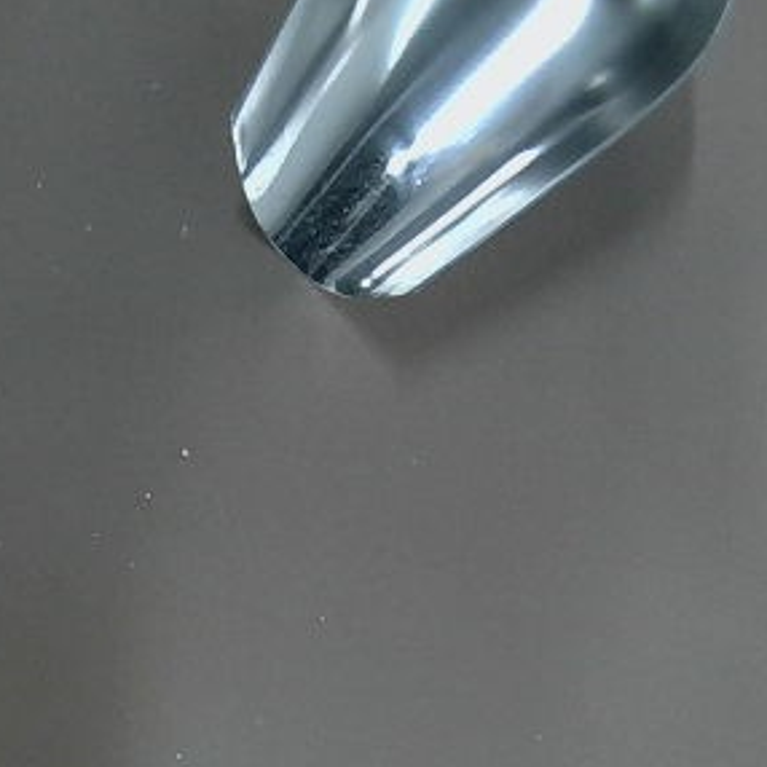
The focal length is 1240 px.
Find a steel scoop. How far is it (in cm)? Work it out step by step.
Position in the image: (446, 71)
Edges: (234, 113), (644, 113)
Apparent size = 644 - 234 = 410 px
Actual size: about 10.9 cm
Distance = focal length * actual size / apparent size = 1240 * 10.9 / 410 = 33.0 cm
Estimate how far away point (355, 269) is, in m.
0.344
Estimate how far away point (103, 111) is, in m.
0.356
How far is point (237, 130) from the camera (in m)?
0.340
